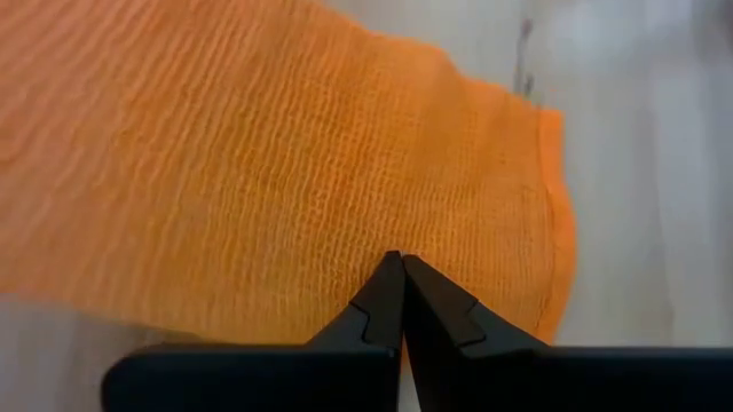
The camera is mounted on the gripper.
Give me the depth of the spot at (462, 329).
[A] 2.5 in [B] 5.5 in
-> A
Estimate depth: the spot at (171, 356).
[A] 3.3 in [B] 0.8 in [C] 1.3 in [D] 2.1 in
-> C
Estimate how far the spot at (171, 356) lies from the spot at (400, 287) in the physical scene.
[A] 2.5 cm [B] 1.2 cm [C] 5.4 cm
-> C
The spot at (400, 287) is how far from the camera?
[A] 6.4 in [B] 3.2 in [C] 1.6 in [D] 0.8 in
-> B
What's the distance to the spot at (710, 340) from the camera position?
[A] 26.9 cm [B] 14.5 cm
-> B
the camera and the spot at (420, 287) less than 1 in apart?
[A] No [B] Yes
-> A
